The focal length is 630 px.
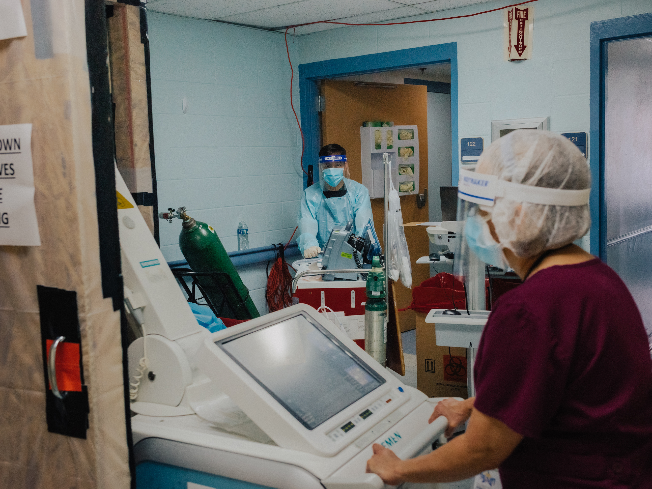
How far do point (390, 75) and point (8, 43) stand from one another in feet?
14.8

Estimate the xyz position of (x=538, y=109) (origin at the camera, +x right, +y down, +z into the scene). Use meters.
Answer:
(1.29, -0.82, 3.81)

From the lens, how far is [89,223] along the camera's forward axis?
1.21 m

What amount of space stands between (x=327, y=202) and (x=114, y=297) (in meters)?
3.04

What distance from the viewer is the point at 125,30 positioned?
186 centimetres

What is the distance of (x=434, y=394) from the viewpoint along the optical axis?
11.1 ft

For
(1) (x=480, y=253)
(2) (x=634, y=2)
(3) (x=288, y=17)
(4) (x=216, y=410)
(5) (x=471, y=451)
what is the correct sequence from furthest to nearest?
1. (3) (x=288, y=17)
2. (2) (x=634, y=2)
3. (4) (x=216, y=410)
4. (1) (x=480, y=253)
5. (5) (x=471, y=451)

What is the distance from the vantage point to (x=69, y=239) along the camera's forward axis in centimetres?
122

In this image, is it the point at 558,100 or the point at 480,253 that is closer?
the point at 480,253

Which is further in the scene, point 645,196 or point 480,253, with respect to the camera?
point 645,196

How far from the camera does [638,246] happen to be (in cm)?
437

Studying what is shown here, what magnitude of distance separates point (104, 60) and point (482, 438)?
995mm

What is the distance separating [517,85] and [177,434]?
3.23m

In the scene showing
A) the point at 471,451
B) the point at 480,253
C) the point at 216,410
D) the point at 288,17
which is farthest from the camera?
the point at 288,17

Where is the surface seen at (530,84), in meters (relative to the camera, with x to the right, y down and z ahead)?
(1.24, -0.97, 3.82)

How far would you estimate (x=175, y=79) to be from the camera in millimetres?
3924

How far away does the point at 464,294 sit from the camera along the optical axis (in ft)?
10.1

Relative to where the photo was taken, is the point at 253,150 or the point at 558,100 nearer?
the point at 558,100

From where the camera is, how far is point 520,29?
3.78 metres

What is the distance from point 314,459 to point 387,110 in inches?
167

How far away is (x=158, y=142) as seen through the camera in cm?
384

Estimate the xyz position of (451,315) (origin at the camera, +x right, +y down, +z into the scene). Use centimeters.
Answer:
(51, 29, 258)

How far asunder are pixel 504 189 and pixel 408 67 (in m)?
3.58
